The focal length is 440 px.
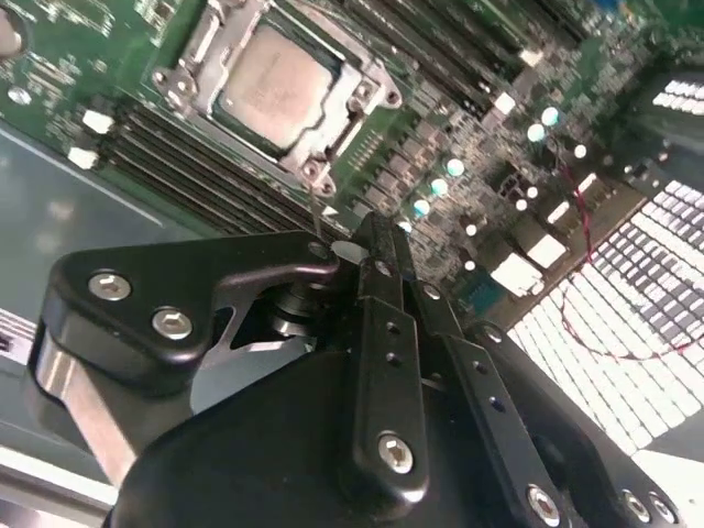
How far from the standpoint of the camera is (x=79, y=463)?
0.386 ft

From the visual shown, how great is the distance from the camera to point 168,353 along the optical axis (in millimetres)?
65

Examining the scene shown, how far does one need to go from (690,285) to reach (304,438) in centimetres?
16.5

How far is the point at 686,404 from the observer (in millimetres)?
142

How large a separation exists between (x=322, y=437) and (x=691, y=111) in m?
0.203

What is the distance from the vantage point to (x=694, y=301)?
0.512ft

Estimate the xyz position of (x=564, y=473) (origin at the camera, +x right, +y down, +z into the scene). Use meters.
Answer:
(0.044, 0.044, 0.089)

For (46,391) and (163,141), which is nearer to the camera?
(46,391)

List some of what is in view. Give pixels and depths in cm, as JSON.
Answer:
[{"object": "cpu", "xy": [273, 89], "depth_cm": 20.2}]

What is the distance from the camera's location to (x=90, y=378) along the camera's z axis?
67 mm

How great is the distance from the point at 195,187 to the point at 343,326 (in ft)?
0.524

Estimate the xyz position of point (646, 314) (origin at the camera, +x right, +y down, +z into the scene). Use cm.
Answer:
(11.7, 2.1, 17.0)

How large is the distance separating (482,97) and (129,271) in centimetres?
18.1

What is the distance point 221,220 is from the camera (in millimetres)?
240

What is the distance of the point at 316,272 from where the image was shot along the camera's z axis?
0.345 feet

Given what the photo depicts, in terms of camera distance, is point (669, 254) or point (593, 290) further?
point (593, 290)

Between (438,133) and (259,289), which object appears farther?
(438,133)

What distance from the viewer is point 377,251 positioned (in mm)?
135
